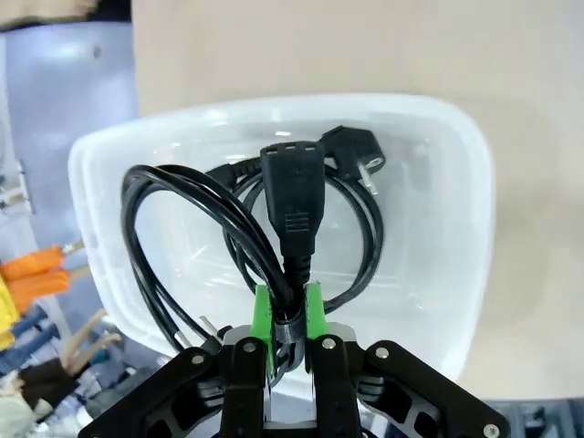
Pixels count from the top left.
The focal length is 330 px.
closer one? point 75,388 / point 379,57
point 379,57
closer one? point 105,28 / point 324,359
point 324,359
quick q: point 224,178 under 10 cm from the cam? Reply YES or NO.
NO.
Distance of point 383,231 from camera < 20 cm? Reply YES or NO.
NO.
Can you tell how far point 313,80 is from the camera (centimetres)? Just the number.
26.7
